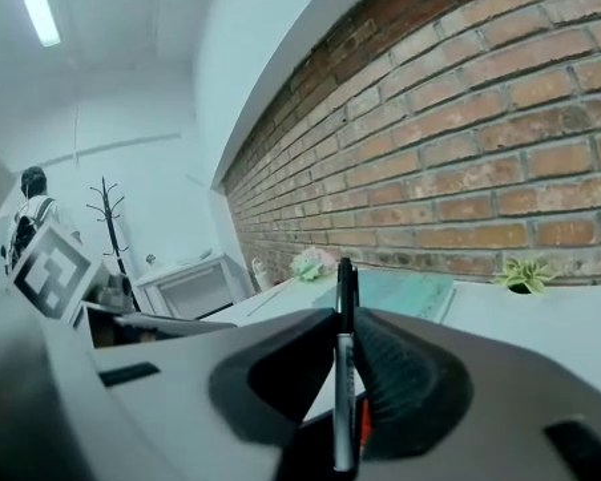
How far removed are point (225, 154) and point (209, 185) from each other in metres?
0.94

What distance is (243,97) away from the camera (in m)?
0.68

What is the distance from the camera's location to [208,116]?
1408 millimetres

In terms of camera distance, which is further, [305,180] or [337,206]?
[305,180]

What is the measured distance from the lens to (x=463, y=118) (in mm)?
236

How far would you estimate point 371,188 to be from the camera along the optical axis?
48.0 centimetres

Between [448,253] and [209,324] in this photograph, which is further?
[448,253]

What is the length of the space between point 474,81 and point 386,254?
450 millimetres

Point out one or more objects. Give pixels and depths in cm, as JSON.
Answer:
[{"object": "small green plant", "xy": [521, 271], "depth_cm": 18.1}, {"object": "black marker", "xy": [343, 363], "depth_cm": 10.8}]

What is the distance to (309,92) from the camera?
563mm

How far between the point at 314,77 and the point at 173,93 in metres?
2.48

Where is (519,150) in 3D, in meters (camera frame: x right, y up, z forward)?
(0.340, 0.132, 0.177)

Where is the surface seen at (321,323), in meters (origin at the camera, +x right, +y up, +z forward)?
(0.010, -0.044, 0.103)

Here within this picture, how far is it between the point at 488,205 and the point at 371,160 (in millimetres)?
293

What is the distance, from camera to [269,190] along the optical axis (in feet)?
3.53

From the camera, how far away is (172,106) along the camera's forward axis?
195.8cm

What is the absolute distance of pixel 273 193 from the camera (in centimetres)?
104.0

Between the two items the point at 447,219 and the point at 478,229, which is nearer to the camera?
the point at 478,229
